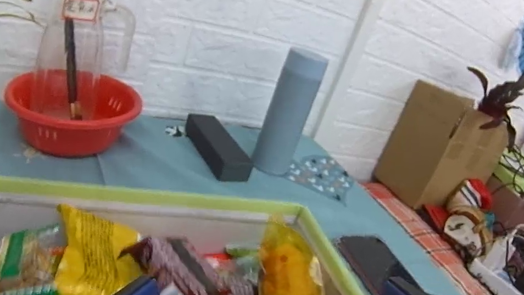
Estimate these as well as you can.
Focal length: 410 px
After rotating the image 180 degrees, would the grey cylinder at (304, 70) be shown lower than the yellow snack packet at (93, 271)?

yes

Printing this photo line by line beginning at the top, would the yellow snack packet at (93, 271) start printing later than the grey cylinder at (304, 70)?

yes

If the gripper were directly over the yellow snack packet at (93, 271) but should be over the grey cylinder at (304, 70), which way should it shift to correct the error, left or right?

right

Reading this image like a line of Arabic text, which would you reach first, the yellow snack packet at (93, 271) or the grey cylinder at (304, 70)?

the grey cylinder

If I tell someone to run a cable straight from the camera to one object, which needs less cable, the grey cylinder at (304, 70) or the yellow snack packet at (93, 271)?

the yellow snack packet

